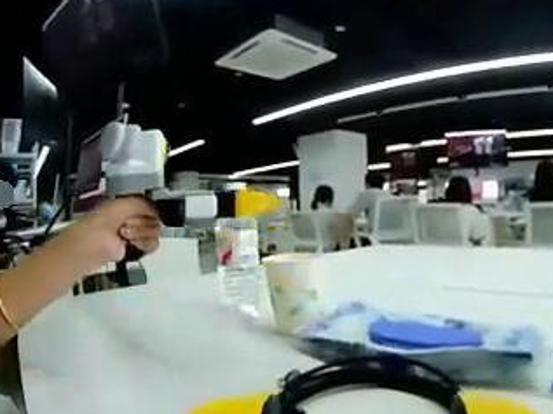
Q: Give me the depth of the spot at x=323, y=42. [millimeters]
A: The spot at x=323, y=42 sits about 3791 millimeters away.
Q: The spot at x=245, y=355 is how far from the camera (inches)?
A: That's 13.4 inches.
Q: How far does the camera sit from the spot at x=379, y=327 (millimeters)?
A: It's 320 millimeters away.
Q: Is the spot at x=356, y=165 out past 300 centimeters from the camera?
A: Yes.
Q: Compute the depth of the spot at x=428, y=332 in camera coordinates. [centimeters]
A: It's about 29.3 centimeters away.
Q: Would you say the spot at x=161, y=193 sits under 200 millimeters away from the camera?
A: No.
